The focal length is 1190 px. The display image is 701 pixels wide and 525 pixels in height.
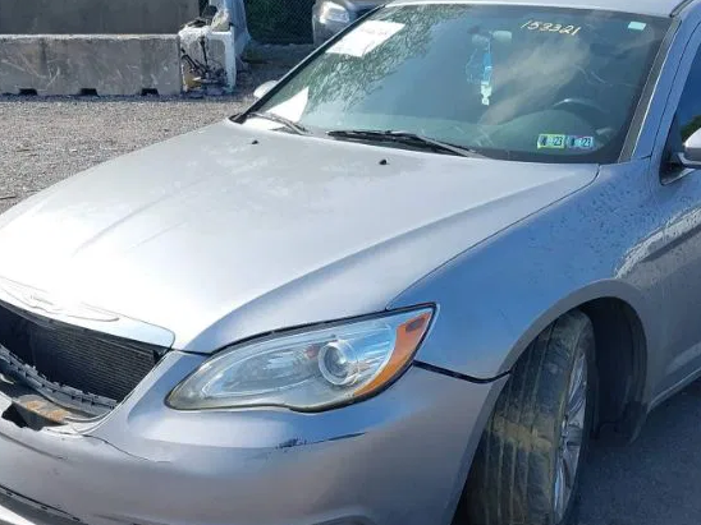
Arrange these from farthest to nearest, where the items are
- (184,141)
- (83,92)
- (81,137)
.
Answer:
(83,92) → (81,137) → (184,141)

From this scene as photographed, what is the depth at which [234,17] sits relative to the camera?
630 inches

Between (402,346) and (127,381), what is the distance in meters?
0.72

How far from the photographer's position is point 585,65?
423 centimetres

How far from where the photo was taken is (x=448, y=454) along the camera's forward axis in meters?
3.11

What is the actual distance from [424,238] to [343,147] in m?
0.96

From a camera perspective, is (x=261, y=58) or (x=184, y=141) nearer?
(x=184, y=141)

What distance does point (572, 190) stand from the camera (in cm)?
367

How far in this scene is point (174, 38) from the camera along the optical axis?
13439 mm

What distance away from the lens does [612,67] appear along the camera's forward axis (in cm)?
421

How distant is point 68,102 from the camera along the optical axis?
42.2 feet

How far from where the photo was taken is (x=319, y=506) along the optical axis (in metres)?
2.93

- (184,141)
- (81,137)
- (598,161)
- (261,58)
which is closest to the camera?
(598,161)

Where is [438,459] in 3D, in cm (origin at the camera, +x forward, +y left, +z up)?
(309, -23, -51)

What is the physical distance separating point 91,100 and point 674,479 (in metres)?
10.1

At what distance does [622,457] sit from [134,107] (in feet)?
30.1

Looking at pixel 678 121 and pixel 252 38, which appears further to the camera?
pixel 252 38

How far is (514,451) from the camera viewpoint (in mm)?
3301

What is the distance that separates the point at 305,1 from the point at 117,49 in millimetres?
7062

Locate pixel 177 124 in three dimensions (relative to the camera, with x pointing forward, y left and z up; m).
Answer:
(11.63, 1.66, 1.33)

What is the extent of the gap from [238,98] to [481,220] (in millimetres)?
10457

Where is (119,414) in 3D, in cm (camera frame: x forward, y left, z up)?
(302, 58, -38)
